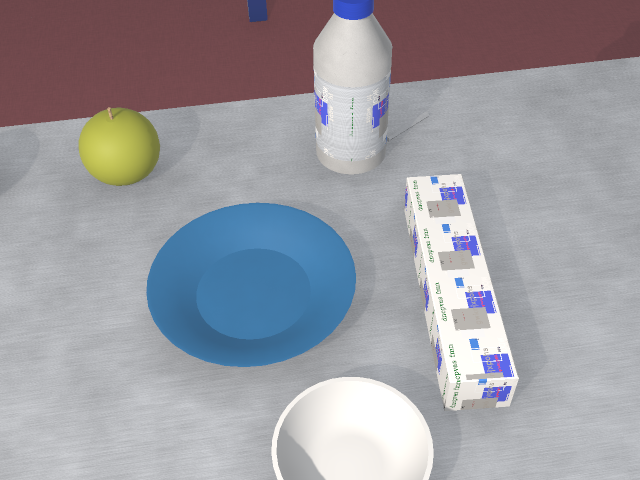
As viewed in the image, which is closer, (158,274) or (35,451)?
(35,451)

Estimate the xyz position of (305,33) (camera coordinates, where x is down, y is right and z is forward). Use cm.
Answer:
(-60.7, -4.3, 225.3)

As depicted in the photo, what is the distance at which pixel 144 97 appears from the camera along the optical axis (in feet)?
6.78

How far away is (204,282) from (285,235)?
0.235ft

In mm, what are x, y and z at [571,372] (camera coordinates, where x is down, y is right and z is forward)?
(89, 169, 514)

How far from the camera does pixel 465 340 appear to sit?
49.0cm

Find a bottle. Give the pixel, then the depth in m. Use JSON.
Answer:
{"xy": [352, 88], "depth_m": 0.579}

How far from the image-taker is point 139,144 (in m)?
0.60

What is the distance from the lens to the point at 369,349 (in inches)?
20.84

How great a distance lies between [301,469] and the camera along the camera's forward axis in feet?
1.52

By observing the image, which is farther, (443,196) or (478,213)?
(478,213)

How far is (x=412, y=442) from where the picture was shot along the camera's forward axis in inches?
18.36

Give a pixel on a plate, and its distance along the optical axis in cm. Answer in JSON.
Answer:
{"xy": [251, 284], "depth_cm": 56.4}

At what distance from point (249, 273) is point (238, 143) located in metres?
0.15

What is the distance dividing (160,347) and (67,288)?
0.09 m

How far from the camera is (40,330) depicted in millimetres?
545

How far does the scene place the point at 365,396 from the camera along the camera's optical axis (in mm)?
485

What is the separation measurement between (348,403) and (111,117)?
29.6cm

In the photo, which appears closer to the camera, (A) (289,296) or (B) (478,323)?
(B) (478,323)
